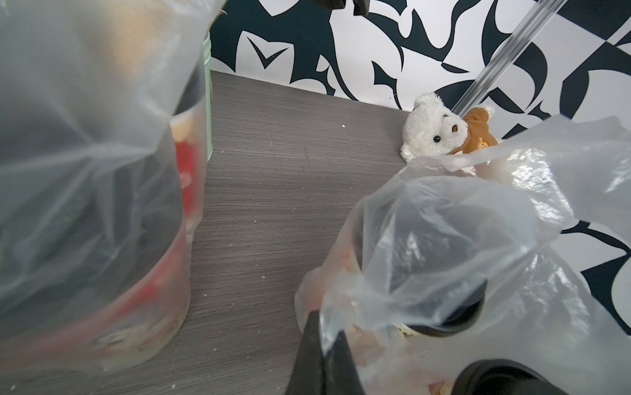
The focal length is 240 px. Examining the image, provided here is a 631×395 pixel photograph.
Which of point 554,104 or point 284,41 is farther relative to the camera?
point 554,104

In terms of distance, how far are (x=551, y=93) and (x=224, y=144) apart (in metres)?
0.741

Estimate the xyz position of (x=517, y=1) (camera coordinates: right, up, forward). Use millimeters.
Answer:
(483, 437, 548)

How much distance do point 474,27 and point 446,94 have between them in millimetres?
169

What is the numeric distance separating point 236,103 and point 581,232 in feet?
2.445

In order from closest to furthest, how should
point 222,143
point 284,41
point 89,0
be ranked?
point 89,0 < point 222,143 < point 284,41

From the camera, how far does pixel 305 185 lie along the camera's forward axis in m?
0.385

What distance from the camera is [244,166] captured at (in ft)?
1.195

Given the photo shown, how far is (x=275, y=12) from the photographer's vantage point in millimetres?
456

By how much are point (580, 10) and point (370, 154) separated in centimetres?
55.5

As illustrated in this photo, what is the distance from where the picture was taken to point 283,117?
0.470 m

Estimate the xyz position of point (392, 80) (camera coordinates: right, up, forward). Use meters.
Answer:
(0.207, 0.294, 0.628)

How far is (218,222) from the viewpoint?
0.300 metres

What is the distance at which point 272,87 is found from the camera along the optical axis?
0.520m

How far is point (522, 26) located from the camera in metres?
0.585

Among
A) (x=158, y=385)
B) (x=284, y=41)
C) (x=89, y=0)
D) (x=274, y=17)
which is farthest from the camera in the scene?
(x=284, y=41)

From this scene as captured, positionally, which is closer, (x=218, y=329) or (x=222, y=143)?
(x=218, y=329)

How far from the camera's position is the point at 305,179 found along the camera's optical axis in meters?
0.392

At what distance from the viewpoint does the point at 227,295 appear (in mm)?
259

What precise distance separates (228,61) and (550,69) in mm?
748

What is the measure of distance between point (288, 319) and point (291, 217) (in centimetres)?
12.6

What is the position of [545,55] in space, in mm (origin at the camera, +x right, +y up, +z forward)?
(560, 323, 562)

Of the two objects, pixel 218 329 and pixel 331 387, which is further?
pixel 218 329
